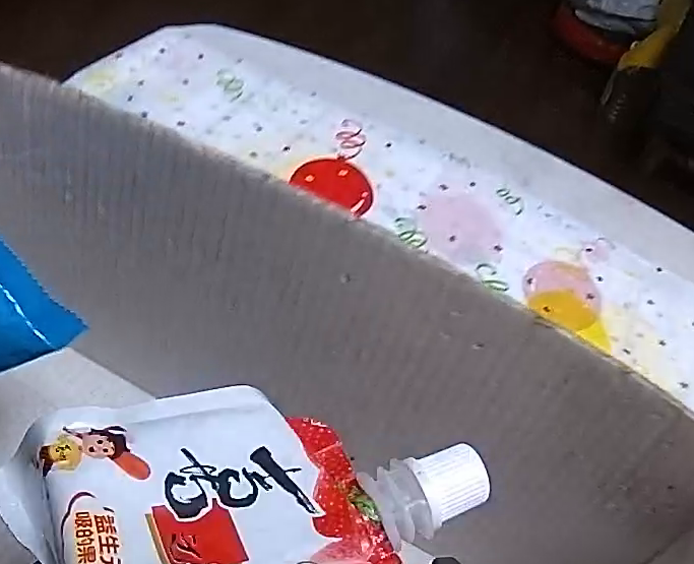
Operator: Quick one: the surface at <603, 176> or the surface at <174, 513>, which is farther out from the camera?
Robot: The farther one is the surface at <603, 176>.
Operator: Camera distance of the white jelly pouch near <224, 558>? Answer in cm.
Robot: About 12.4 cm.
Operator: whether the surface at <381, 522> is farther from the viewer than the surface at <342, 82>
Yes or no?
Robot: No.
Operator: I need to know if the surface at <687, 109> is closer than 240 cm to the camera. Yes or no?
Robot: Yes.
